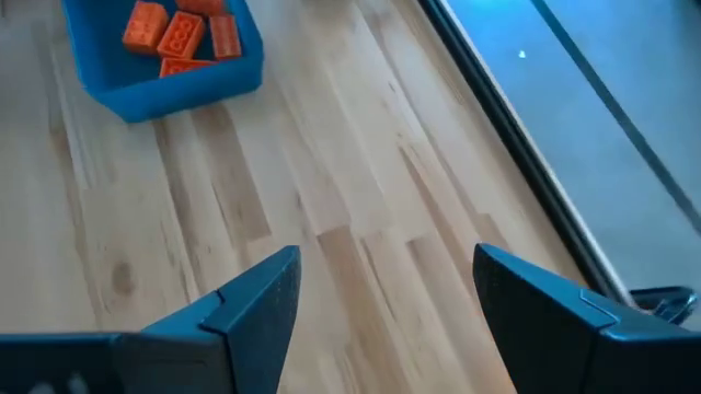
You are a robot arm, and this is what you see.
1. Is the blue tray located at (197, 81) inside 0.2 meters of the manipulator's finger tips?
no
